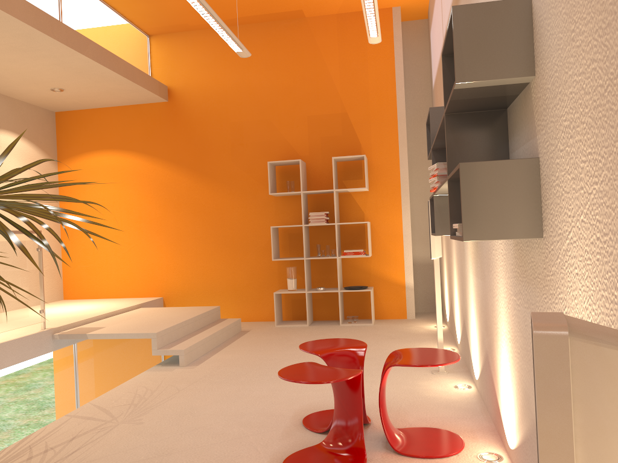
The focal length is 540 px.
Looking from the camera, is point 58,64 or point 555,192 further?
point 58,64

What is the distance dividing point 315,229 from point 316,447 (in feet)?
13.8

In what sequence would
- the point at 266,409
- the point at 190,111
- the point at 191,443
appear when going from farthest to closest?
the point at 190,111 > the point at 266,409 > the point at 191,443

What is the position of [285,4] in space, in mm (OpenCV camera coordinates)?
(-277, -2708, 6378)

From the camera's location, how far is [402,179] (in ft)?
21.6

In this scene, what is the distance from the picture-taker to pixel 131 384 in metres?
4.14

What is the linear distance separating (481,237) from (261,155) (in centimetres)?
535

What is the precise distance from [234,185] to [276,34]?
201cm

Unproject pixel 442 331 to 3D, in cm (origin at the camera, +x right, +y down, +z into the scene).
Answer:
(101, 76, 407)

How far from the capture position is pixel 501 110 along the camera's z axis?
222cm

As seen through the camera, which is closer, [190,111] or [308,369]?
[308,369]

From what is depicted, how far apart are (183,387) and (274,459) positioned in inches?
61.2

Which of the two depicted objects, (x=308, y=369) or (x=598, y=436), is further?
(x=308, y=369)

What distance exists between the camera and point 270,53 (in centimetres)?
687

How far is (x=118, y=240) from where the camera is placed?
7.24 m

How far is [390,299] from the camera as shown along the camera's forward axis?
6617mm

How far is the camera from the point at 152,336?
15.4ft

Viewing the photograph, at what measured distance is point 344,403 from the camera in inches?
107

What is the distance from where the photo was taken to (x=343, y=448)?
265 centimetres

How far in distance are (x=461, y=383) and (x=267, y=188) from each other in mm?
3869

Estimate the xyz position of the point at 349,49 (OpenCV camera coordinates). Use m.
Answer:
(0.51, -2.27, 6.69)

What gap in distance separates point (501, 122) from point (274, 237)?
455 cm

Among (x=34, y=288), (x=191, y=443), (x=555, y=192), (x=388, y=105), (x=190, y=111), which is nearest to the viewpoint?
(x=555, y=192)
